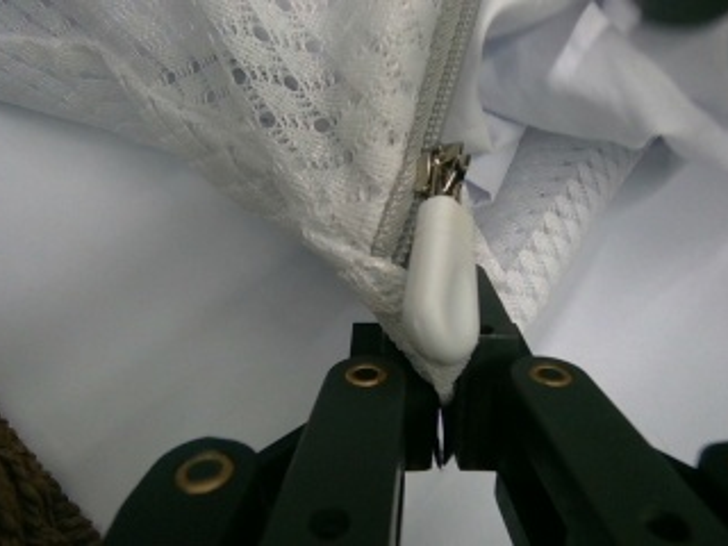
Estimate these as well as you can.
Q1. How much distance lies between the surface at 119,271 and the surface at 560,265, point to point?
1: 54.1 centimetres
2: 12.2 centimetres
3: 25.7 centimetres
A1. 2

Q2. Say the depth of the surface at 178,458.
1: 5.7 centimetres
2: 8.3 centimetres
A2. 1

Q3. distance camera the surface at 560,265
1: 13.5 centimetres
2: 46.7 centimetres
3: 25.1 centimetres
A3. 1

Q4. How far is it from the surface at 362,44 over to the surface at 419,153?
1: 8.4 centimetres
2: 1.0 centimetres
3: 2.0 centimetres
4: 4.1 centimetres
A4. 3

Q5. In this image, which is closer: the surface at 362,44 or the surface at 553,78?
1: the surface at 362,44
2: the surface at 553,78
A5. 1

Q6. Kindly provide the distance between the surface at 553,78 and the surface at 724,308.
1: 23.2 centimetres
2: 35.7 centimetres
3: 15.1 centimetres
4: 9.9 centimetres
A6. 4

Q7. The surface at 419,153 further away than the surface at 119,271?
1: No
2: Yes
A7. 1

